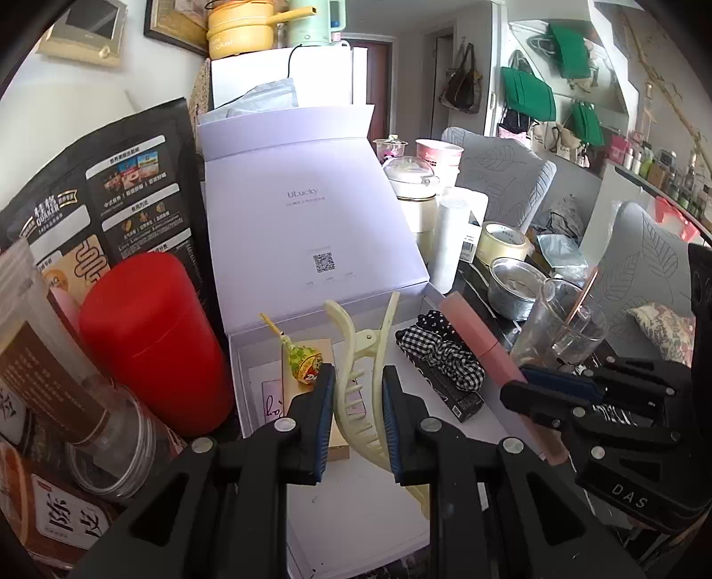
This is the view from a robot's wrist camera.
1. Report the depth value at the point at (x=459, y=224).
30.4 cm
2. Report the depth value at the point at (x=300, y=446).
7.3 cm
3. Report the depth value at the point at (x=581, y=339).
16.8 cm
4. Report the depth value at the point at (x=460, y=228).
31.0 cm
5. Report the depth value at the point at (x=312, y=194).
29.0 cm
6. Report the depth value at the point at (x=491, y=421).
22.5 cm
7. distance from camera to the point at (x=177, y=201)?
20.9 cm
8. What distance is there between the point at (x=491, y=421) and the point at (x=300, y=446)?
22.5 cm
